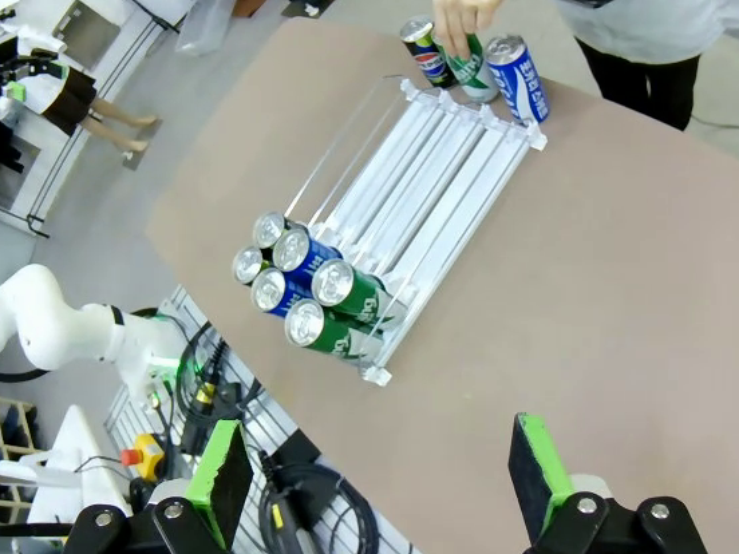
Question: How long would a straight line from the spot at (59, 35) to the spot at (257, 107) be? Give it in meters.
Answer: 3.594m.

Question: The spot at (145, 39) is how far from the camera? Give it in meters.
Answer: 3.655m.

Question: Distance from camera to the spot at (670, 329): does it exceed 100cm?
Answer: No.

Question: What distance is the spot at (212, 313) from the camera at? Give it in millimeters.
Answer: 806mm.

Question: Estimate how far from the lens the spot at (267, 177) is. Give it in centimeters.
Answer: 83.7cm.

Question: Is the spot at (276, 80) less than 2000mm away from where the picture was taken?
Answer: Yes.

